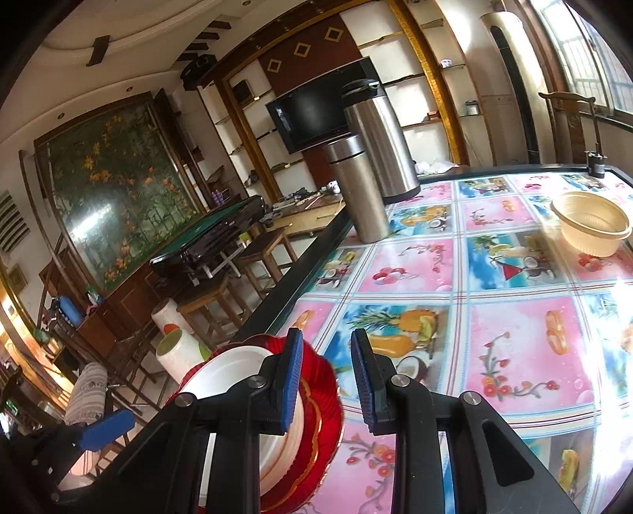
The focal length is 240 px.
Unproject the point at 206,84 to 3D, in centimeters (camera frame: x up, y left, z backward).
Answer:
(245.4, 151.2, -218.6)

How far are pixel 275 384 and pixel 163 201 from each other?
3.397 meters

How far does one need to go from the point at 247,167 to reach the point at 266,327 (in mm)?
3118

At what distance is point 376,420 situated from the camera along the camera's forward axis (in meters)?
0.066

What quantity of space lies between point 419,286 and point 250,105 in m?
3.082

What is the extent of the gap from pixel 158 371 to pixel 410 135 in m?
3.210

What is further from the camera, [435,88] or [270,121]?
[270,121]

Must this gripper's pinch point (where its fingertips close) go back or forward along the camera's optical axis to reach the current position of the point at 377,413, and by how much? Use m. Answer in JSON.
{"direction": "back", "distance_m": 0.061}

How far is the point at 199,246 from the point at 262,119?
1929 mm

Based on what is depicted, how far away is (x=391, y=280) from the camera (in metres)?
0.319

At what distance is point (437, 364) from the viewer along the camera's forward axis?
0.192 meters

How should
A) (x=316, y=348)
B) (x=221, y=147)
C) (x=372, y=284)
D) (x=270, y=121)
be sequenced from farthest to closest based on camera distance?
(x=221, y=147)
(x=270, y=121)
(x=372, y=284)
(x=316, y=348)

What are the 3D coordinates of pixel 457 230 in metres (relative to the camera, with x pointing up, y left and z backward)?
(0.069, -0.221, -0.352)

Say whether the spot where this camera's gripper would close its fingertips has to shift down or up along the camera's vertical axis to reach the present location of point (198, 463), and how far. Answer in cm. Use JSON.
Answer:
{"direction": "down", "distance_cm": 2.0}

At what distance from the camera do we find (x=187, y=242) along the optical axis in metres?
1.469

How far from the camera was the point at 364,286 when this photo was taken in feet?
1.086

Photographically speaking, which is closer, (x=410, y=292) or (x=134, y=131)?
(x=410, y=292)

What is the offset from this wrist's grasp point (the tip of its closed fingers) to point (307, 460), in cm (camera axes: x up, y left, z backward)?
(-9.4, 1.1, -0.3)

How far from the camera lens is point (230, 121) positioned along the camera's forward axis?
8.277 ft

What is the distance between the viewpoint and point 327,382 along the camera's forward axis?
0.176 metres

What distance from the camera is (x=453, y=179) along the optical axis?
547 mm

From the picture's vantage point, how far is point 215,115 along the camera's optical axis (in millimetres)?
2468

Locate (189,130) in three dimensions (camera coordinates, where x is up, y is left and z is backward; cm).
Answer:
(214.8, 201.6, -282.4)

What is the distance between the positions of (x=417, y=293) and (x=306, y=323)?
144mm

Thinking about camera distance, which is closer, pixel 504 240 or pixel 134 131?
pixel 504 240

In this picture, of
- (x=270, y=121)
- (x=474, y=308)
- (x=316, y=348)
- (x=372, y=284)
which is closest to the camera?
(x=474, y=308)

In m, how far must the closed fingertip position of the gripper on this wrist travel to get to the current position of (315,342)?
0.157
